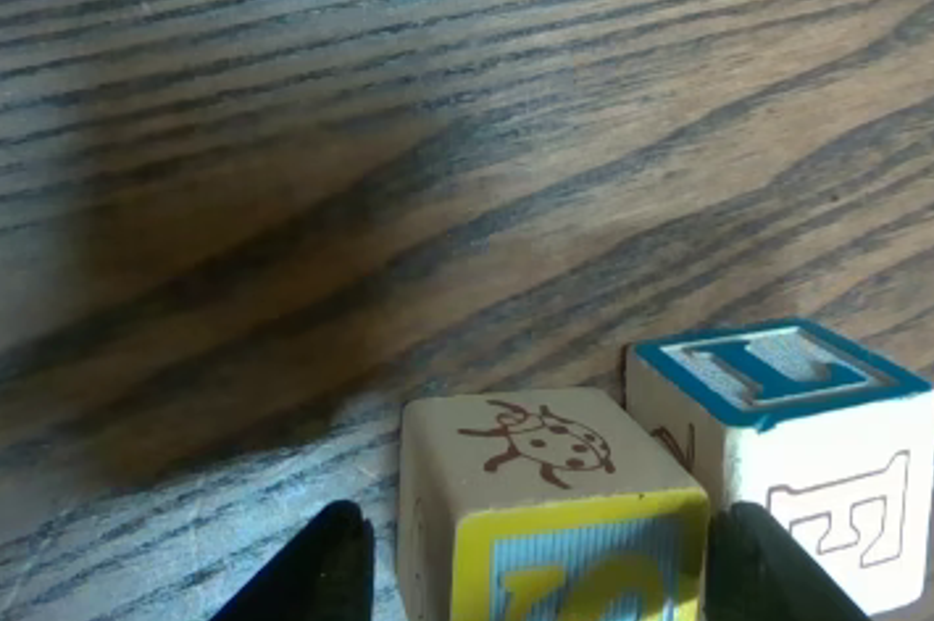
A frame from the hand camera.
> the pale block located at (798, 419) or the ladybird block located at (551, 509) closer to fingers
ladybird block
